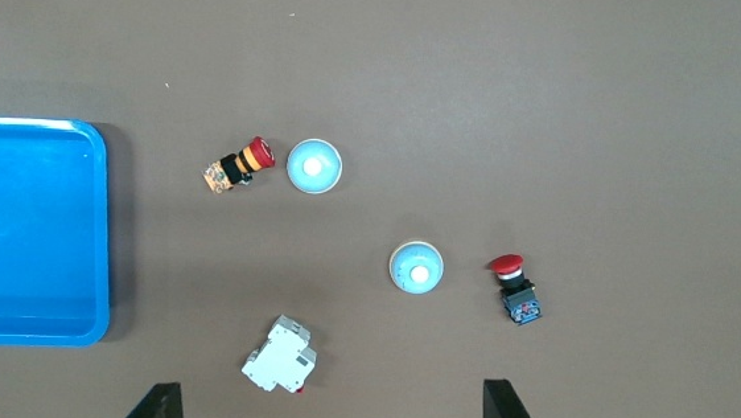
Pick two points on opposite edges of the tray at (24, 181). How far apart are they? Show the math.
Physical span ≈ 25.9 cm
Opposite edges: (25, 119), (25, 344)
Span in the image = 344 - 119 = 225 px
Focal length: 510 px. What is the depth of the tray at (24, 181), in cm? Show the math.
Distance = focal length · physical span / span in the image = 510 · 25.9 / 225 = 58.7 cm
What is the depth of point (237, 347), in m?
0.632
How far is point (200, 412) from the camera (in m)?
0.640
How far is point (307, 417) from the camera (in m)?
0.644
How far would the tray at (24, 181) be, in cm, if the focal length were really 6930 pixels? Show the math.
Distance = focal length · physical span / span in the image = 6930 · 25.9 / 225 = 797.7 cm
